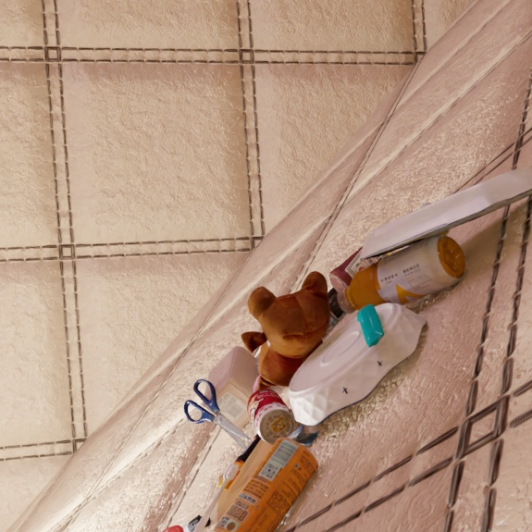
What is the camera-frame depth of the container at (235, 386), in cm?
142.9
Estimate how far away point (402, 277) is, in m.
1.295
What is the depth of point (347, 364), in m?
1.046
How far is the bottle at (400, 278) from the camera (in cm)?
111.5
